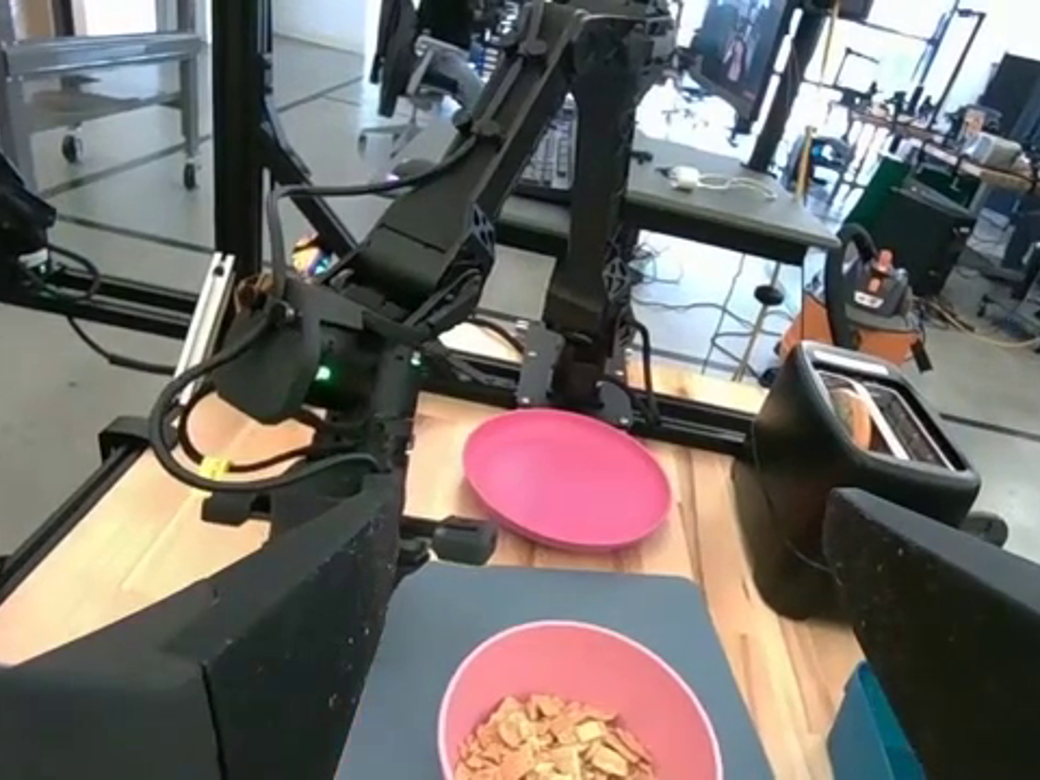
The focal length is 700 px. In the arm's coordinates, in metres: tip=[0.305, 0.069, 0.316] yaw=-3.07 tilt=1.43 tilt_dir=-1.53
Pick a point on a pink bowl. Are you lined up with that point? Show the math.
Pink bowl: pixel (566, 659)
Going straight down, the gripper lands: below the image
Error right in the image: about 0.058 m
Error up in the image: about 0.208 m
Image right, in the arm's axes = (cos(yaw), sin(yaw)) = (cos(-3.07), sin(-3.07)) = (-0.997, -0.072)
Image up, in the arm's axes = (-sin(yaw), cos(yaw)) = (0.072, -0.997)
Move = error right * image right + error up * image up = 0.058 * (-0.997, -0.072) + 0.208 * (0.072, -0.997) = (-0.043, -0.212) m
New position = tip + move = (0.305, 0.069) + (-0.043, -0.212) = (0.262, -0.143) m
Distance to move = sqrt((-0.043)^2 + (-0.212)^2) = 0.216 m
Lined up (within 0.02 m)? 0.216 >= 0.02, so no
